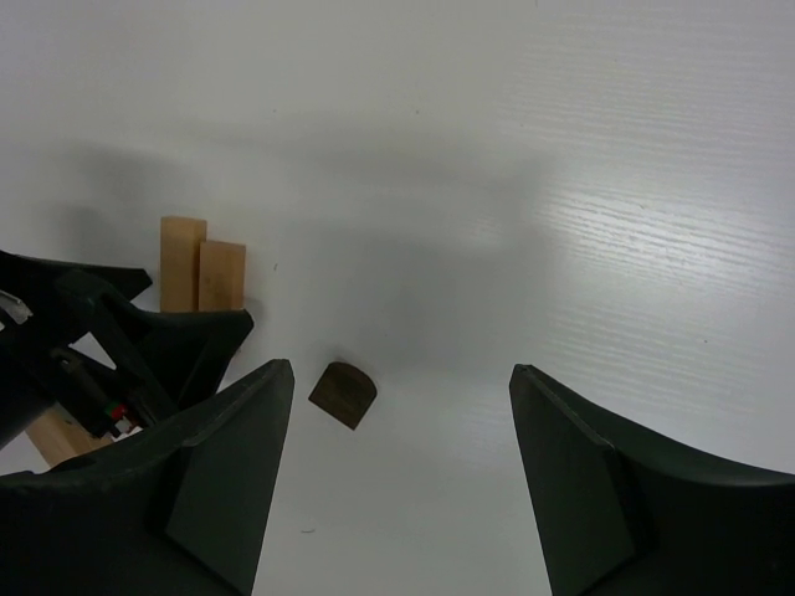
What's the small dark block's width? Tell me briefly.

The small dark block measures 0.04 m across.

Depth estimate for the small dark block, please. Tell me briefly.

The camera sees the small dark block at a depth of 0.30 m.

